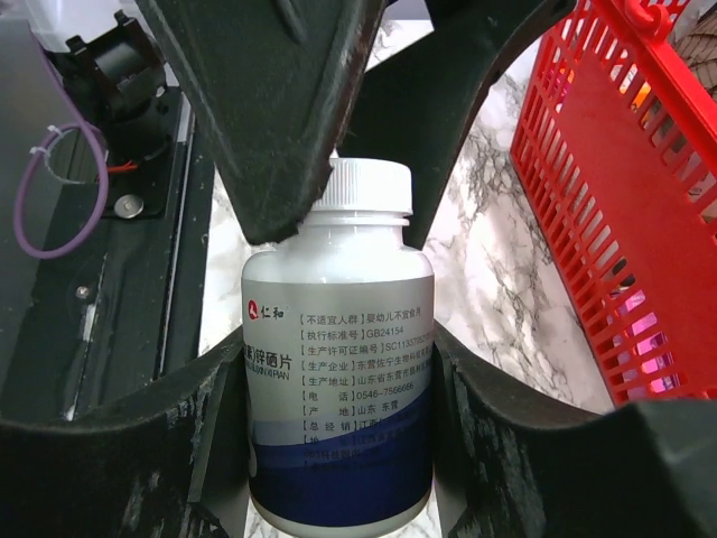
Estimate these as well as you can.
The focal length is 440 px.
* **measured depth of the point at x=682, y=28:** 41.0 centimeters
* **lens-to-point at x=204, y=308 distance:** 41.8 centimeters
* **spatial distance the point at x=327, y=466 to the point at x=160, y=513:** 3.7 centimeters
* **the point at x=160, y=513 vs the point at x=627, y=291 nearer camera:** the point at x=160, y=513
* **the point at x=327, y=466 observed depth:** 9.6 centimeters
* **depth of the point at x=203, y=435:** 8.7 centimeters
